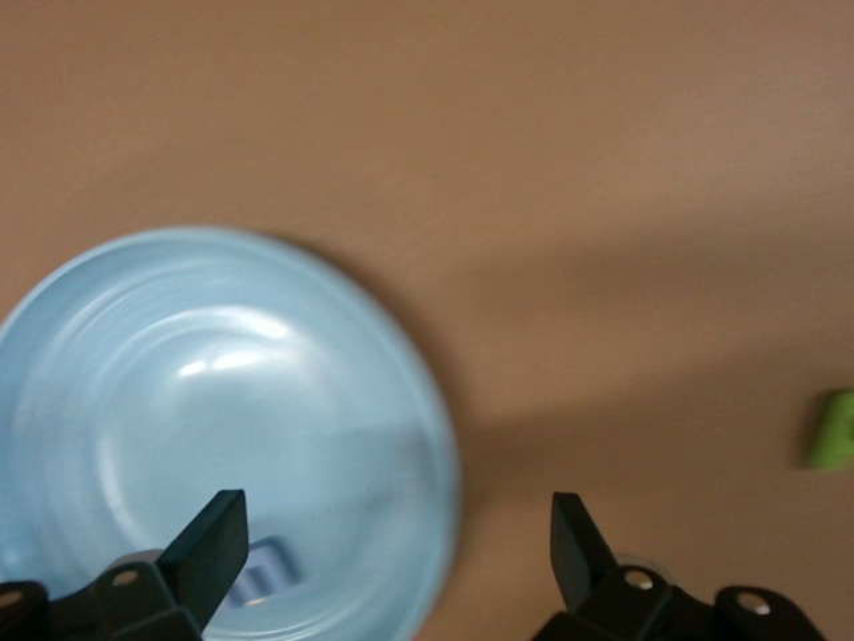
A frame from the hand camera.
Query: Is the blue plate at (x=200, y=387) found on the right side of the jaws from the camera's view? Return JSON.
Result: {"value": false}
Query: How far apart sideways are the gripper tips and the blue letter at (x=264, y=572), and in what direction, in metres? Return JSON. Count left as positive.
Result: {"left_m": 0.059}
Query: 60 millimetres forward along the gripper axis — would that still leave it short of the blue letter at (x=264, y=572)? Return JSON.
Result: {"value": false}
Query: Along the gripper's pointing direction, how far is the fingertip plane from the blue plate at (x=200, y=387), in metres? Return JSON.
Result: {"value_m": 0.057}
